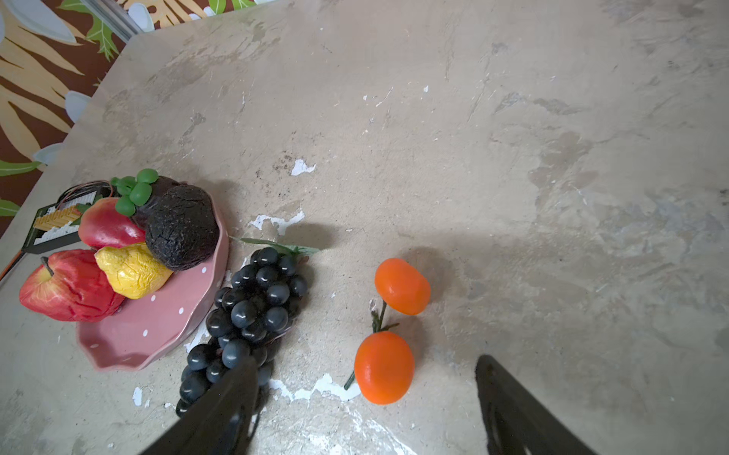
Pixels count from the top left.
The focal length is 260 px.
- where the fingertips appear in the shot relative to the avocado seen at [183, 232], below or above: Below.
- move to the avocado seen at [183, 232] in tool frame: 0.170 m left / 0.024 m down / 0.148 m forward.
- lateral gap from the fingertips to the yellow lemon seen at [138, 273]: 0.220 m left.
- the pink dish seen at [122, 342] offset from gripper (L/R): 0.259 m left.
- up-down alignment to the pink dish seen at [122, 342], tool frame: 0.138 m down.
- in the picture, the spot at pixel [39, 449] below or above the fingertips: Below.
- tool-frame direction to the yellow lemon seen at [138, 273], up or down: Down.
